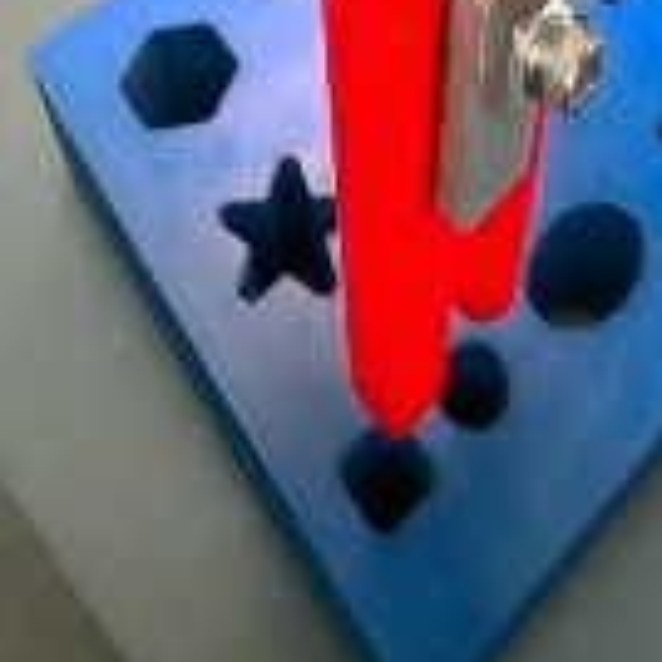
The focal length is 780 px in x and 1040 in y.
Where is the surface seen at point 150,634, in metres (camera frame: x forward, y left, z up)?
(0.258, 0.058, -0.074)

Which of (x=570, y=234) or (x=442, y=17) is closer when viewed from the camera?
(x=442, y=17)

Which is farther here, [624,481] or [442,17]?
[624,481]

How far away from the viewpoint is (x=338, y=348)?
0.781 feet

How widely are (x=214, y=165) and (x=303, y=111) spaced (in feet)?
0.115

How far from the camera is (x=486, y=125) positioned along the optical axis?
12.7 centimetres

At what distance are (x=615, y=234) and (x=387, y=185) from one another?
149 millimetres

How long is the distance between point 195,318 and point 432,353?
0.091 meters

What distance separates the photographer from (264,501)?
0.265 metres

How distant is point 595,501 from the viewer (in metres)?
0.214

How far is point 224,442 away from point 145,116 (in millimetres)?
103

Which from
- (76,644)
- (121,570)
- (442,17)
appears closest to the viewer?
(442,17)

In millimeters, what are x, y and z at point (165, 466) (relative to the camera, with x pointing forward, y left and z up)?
(281, 58, -36)

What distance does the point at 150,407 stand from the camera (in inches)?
11.41

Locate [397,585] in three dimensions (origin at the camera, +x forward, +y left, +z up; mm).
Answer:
(209, -18, -51)

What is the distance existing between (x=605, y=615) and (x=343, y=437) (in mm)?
101

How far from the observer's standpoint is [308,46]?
288 mm

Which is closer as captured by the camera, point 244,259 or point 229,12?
point 244,259

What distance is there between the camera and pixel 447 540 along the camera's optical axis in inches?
8.38

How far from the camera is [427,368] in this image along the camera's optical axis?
0.187m

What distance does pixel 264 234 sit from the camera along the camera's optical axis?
273 millimetres

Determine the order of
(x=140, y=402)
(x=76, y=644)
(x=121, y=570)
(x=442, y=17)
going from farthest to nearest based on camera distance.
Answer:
(x=140, y=402) > (x=121, y=570) > (x=76, y=644) > (x=442, y=17)

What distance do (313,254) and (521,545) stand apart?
0.384 feet
